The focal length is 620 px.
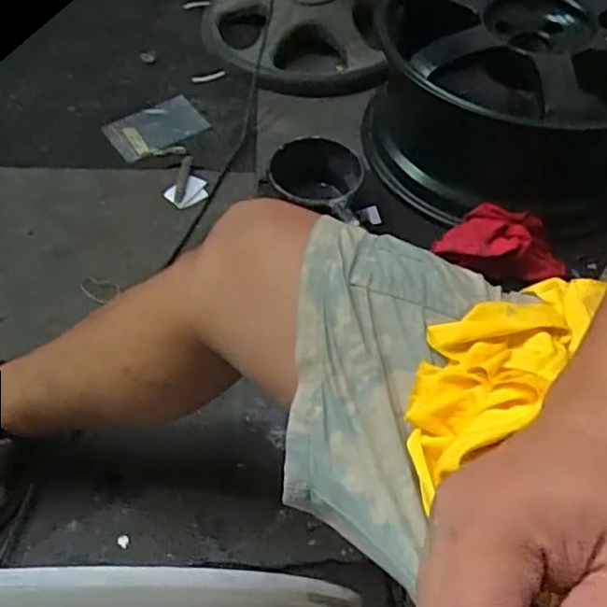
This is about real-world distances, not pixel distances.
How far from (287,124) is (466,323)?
76.0 centimetres

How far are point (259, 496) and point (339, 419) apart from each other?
1.124 ft

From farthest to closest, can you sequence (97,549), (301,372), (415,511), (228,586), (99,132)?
1. (99,132)
2. (97,549)
3. (301,372)
4. (415,511)
5. (228,586)

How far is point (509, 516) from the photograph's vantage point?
216mm

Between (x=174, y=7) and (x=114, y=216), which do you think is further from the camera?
(x=174, y=7)

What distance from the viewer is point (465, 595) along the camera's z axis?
206mm

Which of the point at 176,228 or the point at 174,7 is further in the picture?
the point at 174,7

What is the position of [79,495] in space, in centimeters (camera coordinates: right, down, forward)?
(-24.7, 21.2, 68.7)

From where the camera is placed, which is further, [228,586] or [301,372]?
[301,372]

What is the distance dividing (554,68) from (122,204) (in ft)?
2.093

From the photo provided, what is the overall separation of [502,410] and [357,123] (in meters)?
0.860

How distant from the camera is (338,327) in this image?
40.3 cm

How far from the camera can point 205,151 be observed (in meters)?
1.042

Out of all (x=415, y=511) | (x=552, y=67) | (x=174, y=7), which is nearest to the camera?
(x=415, y=511)

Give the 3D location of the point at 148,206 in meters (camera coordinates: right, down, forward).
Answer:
(-0.234, -0.145, 0.937)

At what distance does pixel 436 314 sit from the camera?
402 mm

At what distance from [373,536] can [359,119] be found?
0.870 metres

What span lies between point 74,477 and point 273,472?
0.222 m

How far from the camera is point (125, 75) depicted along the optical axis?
1.101m

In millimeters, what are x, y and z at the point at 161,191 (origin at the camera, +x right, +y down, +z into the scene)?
(-222, -174, 973)

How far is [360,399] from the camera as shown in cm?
38.2

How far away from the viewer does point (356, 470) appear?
15.12 inches

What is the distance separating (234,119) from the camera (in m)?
1.084
